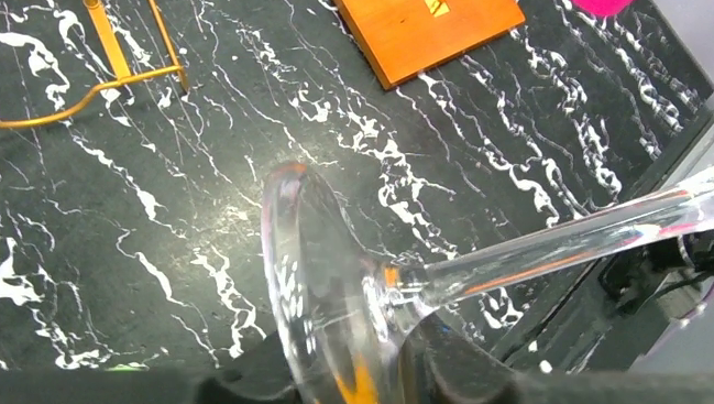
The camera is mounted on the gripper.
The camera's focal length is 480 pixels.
Operator: How far away does the spot at 463,121 sit from the point where this was shot? [mm] Leave out the unit.
Robot: 560
Operator: Would you say the spot at 391,73 or the spot at 8,132 is farther from the camera?
Robot: spot at 391,73
Operator: distance camera the spot at 515,187
[mm] Leave out the unit.
Robot: 562
Operator: What's the straight distance from the spot at 127,242 over to the spot at 515,187? [mm] Leave out the unit.
Robot: 419
